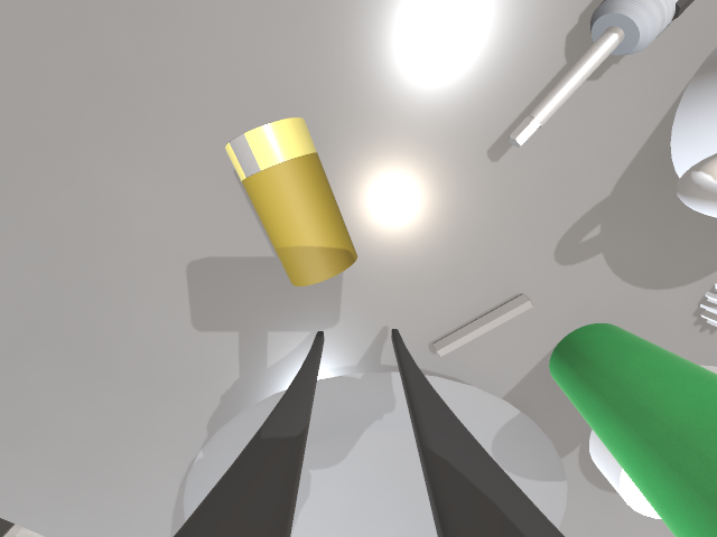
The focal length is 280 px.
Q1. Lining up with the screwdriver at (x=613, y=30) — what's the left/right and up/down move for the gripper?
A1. Right by 9 cm / up by 13 cm.

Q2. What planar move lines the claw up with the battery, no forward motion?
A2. Left by 2 cm / up by 7 cm.

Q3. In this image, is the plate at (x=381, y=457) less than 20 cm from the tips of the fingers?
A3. Yes.

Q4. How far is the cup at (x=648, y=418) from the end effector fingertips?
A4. Approximately 12 cm.

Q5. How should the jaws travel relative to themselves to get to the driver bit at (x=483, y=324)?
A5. Right by 7 cm / up by 0 cm / forward by 0 cm.

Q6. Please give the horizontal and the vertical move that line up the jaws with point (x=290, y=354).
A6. Left by 4 cm / down by 2 cm.

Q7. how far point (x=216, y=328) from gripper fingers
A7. Approximately 8 cm.

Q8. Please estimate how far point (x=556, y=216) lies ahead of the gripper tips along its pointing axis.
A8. Approximately 1 cm.

